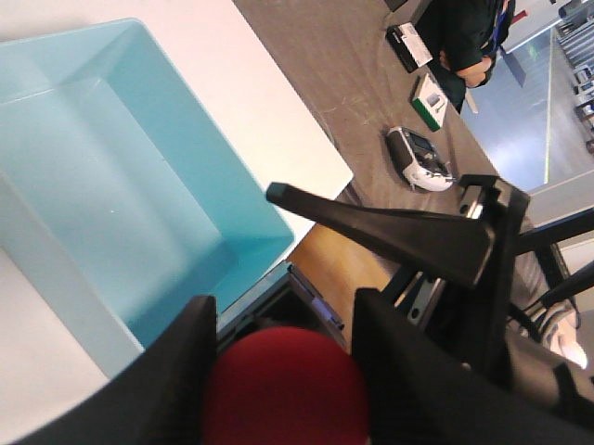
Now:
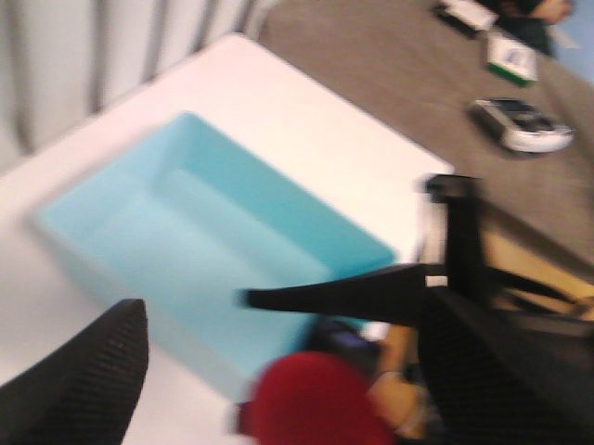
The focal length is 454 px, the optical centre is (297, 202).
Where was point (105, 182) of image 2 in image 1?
[18, 58]
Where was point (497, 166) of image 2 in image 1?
[391, 190]
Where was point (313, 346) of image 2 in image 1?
moved
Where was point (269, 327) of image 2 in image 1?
[148, 271]
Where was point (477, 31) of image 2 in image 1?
[416, 66]
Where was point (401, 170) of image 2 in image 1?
[315, 163]
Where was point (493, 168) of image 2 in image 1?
[388, 190]
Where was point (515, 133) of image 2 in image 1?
[416, 168]
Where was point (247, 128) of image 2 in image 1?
[185, 64]
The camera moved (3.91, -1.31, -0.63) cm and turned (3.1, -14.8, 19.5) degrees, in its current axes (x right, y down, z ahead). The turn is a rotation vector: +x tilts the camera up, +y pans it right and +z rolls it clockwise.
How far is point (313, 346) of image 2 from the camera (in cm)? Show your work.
In image 1: it moved, so can't triangulate
Estimated depth ≈ 17.1 cm
